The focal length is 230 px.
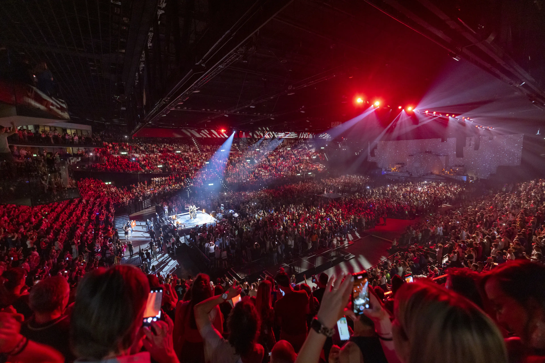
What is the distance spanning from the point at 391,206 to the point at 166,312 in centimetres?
1578

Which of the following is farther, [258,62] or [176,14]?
[258,62]

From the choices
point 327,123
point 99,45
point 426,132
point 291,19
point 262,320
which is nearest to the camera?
point 262,320

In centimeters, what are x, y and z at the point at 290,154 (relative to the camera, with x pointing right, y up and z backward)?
(263, 397, -3288)

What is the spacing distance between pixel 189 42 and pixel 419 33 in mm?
4181

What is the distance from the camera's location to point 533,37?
409 centimetres

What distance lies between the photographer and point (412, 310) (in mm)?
903

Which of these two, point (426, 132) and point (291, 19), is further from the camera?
point (426, 132)

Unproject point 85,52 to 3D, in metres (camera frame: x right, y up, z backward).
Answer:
(-4.54, 3.13, -5.55)

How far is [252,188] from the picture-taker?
76.8 feet

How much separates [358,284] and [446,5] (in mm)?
3164

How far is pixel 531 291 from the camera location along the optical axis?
1.23 metres

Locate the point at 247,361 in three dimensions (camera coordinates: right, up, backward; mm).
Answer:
(-176, -1289, -1631)

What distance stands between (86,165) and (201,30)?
18981 millimetres

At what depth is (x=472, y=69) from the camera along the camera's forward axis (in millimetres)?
5348

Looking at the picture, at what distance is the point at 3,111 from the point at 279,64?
26.0 feet

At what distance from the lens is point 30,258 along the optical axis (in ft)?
22.2

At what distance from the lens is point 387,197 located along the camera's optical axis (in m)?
17.0

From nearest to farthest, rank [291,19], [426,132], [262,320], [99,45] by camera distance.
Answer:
[262,320], [291,19], [99,45], [426,132]

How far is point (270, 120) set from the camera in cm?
1166

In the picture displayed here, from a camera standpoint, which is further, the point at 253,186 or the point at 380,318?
the point at 253,186

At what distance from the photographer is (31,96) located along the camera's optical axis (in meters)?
6.51

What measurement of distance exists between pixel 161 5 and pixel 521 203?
52.3 ft
